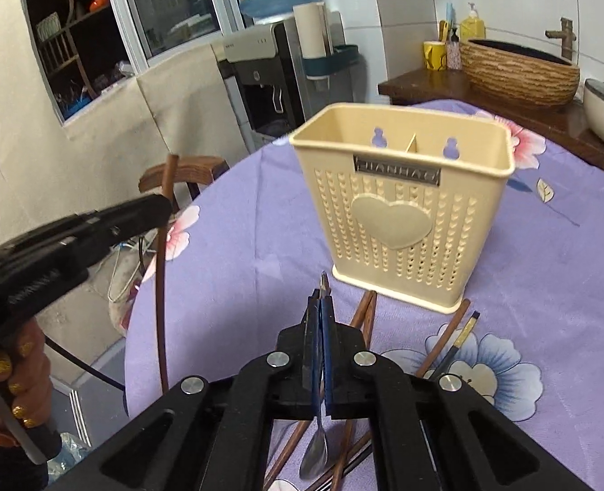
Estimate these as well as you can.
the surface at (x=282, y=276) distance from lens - 0.298 m
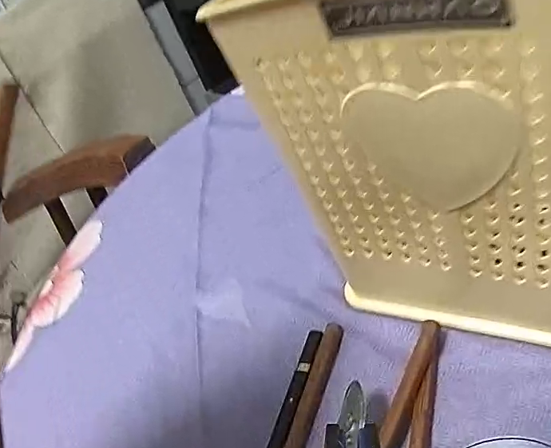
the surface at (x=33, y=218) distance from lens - 0.961 m
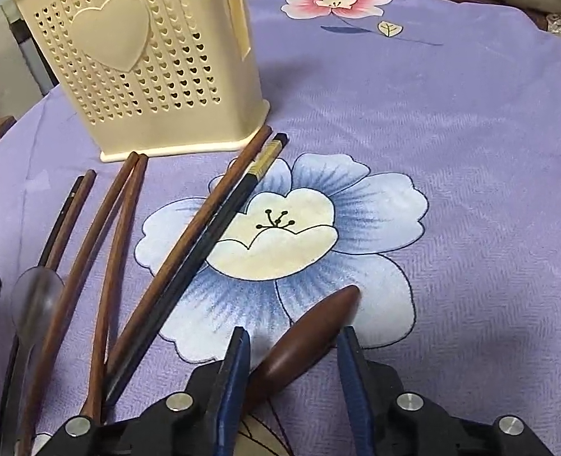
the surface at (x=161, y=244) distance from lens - 0.177 m
